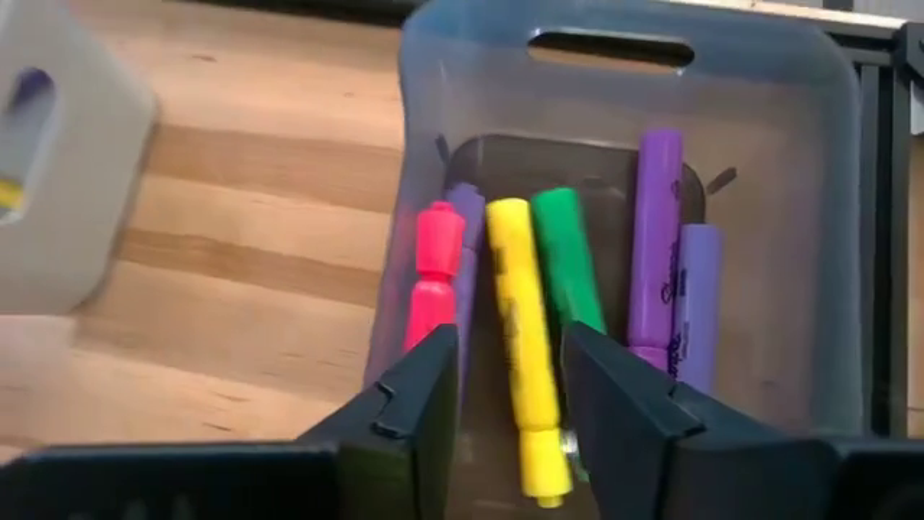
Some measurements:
<question>Of the two upright gridlines in a rule-of-thirds overlay, which one, left or right, is more distant from the purple marker seen at x=661, y=142?</question>
<answer>Left</answer>
<question>With y measured upward from the image's bottom edge, which of the purple marker seen at x=661, y=142 or the yellow marker seen at x=543, y=474 comes first when sorting by y ascending?</question>
<answer>The yellow marker</answer>
<question>Suppose the image is a map with north at the top. Is the yellow marker seen at x=543, y=474 north of the purple marker seen at x=661, y=142?</question>
<answer>No</answer>
